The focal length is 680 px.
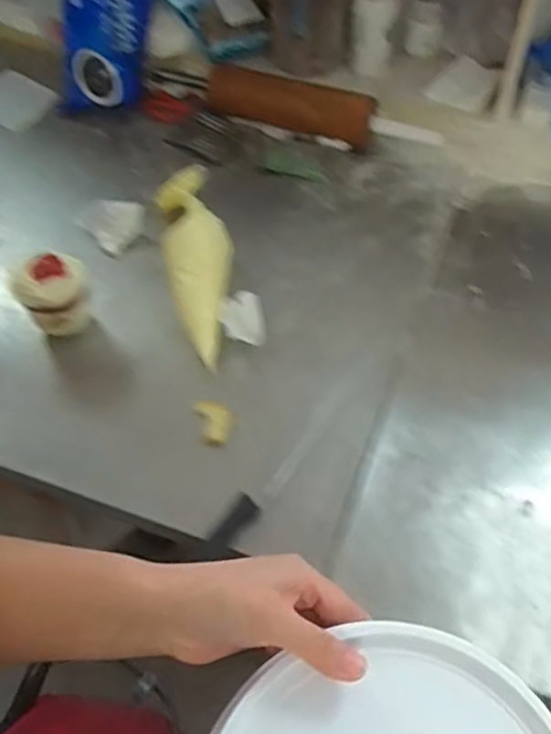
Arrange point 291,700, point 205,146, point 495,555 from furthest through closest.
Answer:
point 205,146
point 495,555
point 291,700

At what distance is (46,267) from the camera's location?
2.694 feet

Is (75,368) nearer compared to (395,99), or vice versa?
(75,368)

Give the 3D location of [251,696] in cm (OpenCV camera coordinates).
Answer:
(-1.2, 17.1, 35.8)

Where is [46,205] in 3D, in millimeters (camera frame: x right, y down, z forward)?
(-351, -249, 1064)

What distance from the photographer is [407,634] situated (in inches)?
15.07

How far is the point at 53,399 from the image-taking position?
2.724 ft

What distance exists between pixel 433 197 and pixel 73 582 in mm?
868

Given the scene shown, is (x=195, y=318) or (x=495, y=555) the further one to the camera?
(x=195, y=318)

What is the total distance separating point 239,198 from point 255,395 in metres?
0.354

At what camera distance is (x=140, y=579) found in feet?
1.226

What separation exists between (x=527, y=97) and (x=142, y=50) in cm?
65.8

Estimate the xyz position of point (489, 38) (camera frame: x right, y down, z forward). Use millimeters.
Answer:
(384, -590, 1183)

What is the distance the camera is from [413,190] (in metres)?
1.074

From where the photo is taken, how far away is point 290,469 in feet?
2.494

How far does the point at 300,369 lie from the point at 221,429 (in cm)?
13.5

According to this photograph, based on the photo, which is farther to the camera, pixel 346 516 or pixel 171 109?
pixel 171 109

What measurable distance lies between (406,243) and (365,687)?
73.9cm

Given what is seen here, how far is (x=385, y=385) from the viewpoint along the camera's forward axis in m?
0.859

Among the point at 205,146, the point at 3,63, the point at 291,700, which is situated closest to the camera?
the point at 291,700

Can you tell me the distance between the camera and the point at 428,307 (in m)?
0.935

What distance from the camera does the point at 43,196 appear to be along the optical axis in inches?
42.48

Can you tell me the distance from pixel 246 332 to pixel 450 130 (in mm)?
527
